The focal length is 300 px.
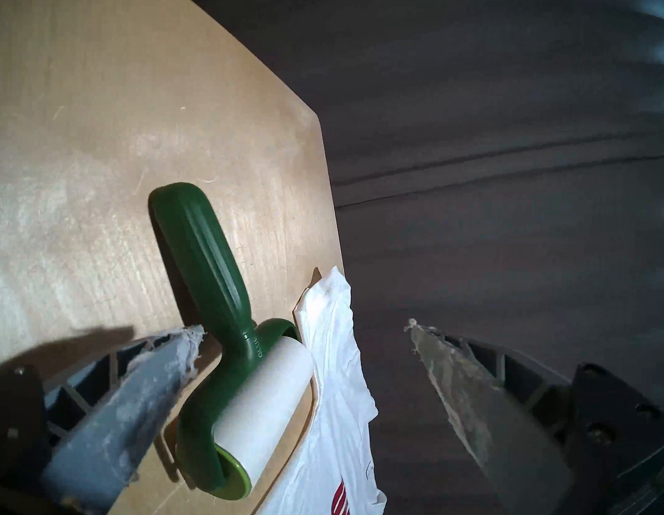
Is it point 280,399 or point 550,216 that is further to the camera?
point 550,216

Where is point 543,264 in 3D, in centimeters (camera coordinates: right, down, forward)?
(70.5, 2.6, 95.7)

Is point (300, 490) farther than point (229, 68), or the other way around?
point (300, 490)

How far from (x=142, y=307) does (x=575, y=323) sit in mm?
1260

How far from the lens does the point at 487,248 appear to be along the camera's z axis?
1.00m

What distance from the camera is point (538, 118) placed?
0.87m

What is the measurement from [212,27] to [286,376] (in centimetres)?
27.5

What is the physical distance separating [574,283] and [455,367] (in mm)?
1157

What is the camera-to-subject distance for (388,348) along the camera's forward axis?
3.770 feet

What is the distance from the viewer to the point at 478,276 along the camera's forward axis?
1.02 meters

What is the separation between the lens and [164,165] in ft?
0.52

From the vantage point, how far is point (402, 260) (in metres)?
1.08

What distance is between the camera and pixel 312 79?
40.46 inches

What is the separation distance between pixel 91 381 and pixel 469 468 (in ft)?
4.78

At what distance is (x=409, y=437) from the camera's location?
1169 millimetres

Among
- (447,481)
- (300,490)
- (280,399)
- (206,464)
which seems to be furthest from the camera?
(447,481)

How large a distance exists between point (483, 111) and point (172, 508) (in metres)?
1.14

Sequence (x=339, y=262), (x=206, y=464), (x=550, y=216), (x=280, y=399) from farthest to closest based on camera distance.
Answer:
(x=550, y=216), (x=339, y=262), (x=280, y=399), (x=206, y=464)

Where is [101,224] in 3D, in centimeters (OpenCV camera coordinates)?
(-10.2, -1.4, 11.9)

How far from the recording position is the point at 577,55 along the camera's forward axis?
2.623 feet

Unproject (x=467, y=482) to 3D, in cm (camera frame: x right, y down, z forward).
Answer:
(56.1, 92.0, 111.6)

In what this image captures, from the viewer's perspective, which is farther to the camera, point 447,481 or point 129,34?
point 447,481

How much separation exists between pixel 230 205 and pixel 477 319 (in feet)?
3.42
